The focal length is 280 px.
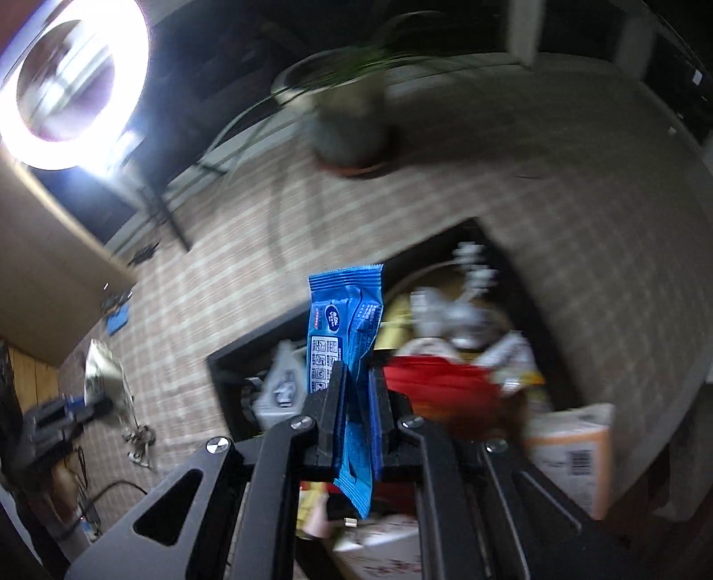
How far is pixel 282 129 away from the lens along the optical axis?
0.446 metres

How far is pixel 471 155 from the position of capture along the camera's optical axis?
354 mm

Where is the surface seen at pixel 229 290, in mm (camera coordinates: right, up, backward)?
(-182, 12, -364)

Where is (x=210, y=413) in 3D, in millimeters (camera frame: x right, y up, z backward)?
(-201, -158, -316)

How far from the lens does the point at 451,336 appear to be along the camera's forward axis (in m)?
0.265

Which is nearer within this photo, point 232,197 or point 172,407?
point 172,407

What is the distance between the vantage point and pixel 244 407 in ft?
0.948

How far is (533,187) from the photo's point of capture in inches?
12.59

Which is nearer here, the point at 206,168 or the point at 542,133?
the point at 542,133

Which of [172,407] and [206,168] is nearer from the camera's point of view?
[172,407]

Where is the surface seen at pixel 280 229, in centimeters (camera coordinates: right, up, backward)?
(-10.9, 9.9, -37.6)

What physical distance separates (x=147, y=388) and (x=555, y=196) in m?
0.721

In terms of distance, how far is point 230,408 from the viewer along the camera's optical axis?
10.86 inches

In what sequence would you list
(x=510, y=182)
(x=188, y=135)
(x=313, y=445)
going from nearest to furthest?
(x=313, y=445) → (x=510, y=182) → (x=188, y=135)

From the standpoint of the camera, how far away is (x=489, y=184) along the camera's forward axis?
334 millimetres

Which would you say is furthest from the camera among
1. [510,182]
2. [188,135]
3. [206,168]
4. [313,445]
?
[206,168]

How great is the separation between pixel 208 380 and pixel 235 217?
0.841 ft

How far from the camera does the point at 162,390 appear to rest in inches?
13.46

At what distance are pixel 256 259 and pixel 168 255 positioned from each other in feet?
0.701

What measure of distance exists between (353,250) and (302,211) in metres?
0.106

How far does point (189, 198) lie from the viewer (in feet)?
1.495

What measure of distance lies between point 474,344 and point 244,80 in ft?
1.799

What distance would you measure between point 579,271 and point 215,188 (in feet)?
2.022
